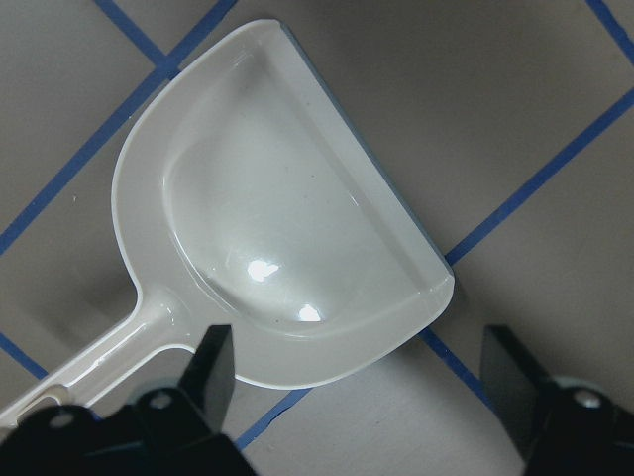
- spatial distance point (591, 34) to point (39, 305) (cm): 45
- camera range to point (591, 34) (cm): 31
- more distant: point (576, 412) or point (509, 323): point (509, 323)
